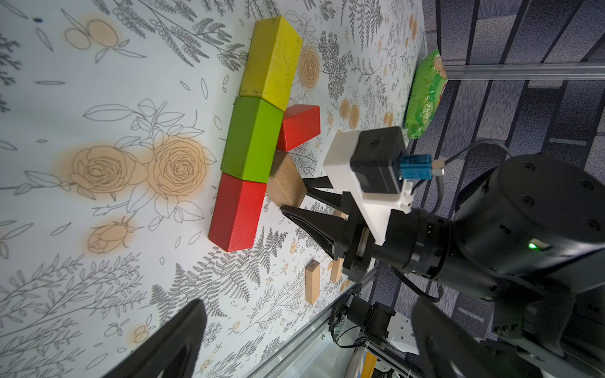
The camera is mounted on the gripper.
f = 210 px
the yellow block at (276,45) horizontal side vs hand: Left
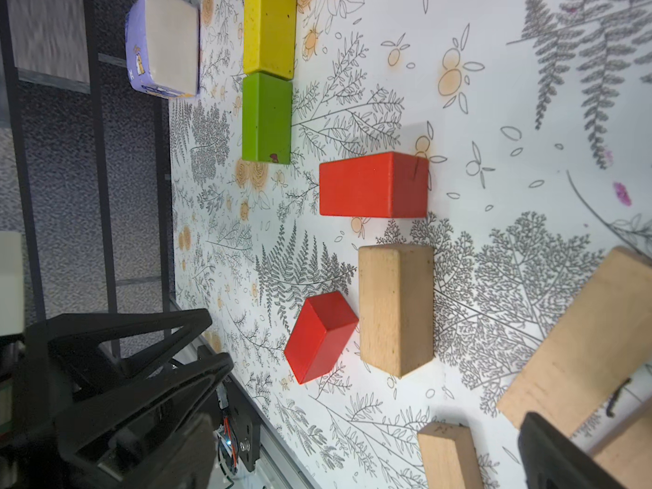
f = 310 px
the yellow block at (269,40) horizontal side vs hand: Left
